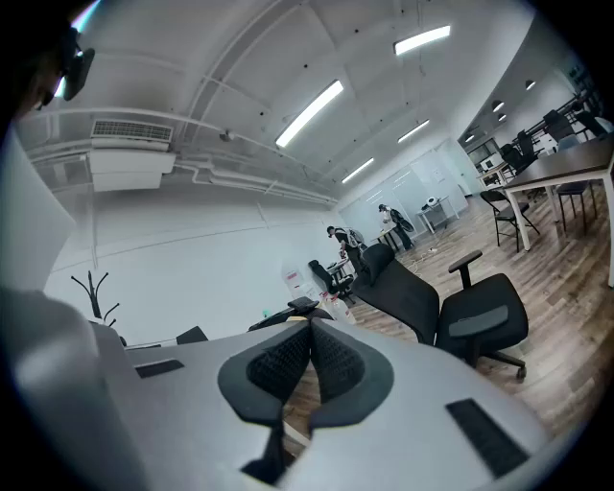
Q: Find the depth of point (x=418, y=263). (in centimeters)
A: About 274.3cm from the camera.
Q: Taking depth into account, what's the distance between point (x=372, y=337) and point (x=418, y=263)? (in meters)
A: roughly 3.575m
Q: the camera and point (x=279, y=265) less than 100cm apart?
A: no
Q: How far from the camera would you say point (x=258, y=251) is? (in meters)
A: Point (x=258, y=251) sits about 2.554m away.
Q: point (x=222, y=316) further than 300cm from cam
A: no
